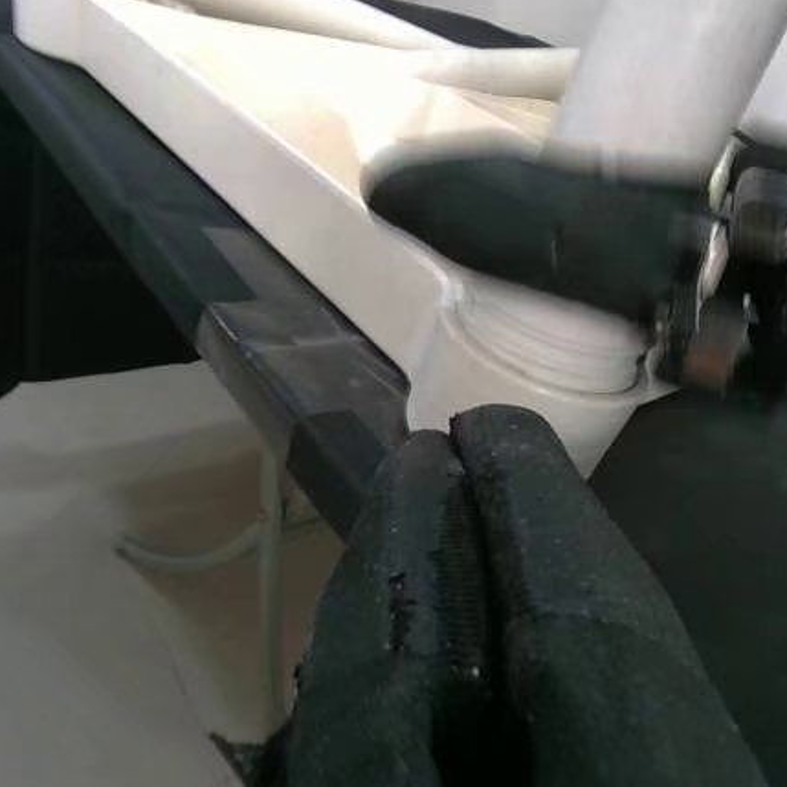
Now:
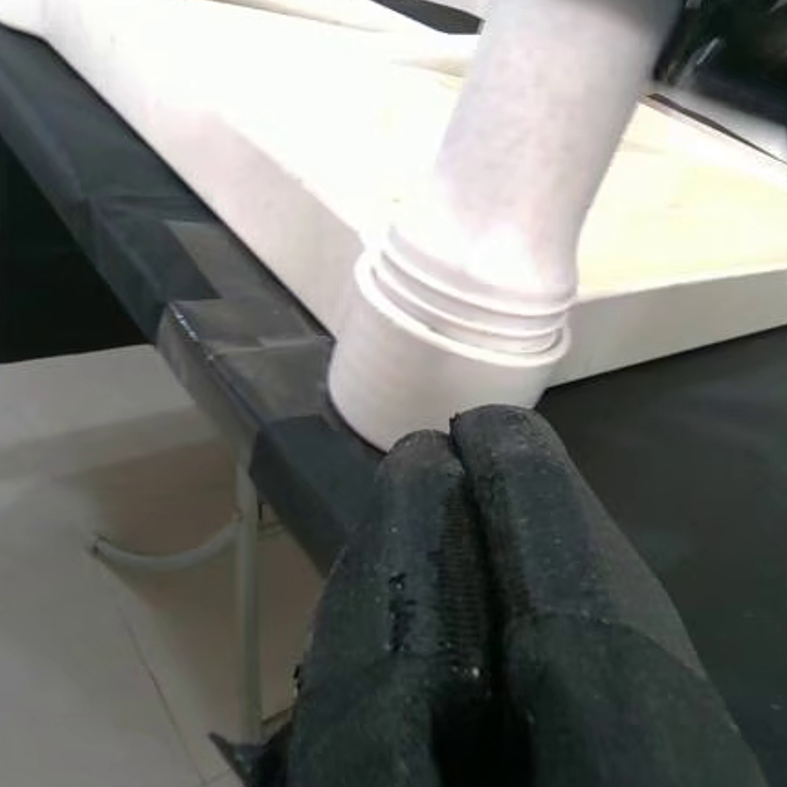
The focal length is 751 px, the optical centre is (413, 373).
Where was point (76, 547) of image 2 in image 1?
[103, 550]
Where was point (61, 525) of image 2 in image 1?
[90, 530]
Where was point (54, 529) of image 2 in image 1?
[83, 533]
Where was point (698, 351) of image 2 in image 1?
hidden
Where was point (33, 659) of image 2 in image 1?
[65, 660]
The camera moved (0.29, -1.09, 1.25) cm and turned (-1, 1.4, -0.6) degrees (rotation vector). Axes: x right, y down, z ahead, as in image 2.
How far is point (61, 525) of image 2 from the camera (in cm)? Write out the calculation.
In image 1: (90, 530)
Lens distortion: small
Corrected for the turn = (90, 530) rotated by (1, -1.4, 0.6) degrees = (68, 514)
Shift in y = 514 - 525 = -11 px
Pixels from centre = 514 - 373 = 141 px
Depth = (focal length * move down - pixels from centre * move ahead) / shift = (751 * (-1.09) - 141 * 1.25) / (-11) = (-818.59 - 176.25) / (-11) = -994.84 / (-11) = 90.4 cm
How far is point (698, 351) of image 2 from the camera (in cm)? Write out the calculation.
In image 1: hidden, so can't triangulate
Estimated depth: about 33.7 cm
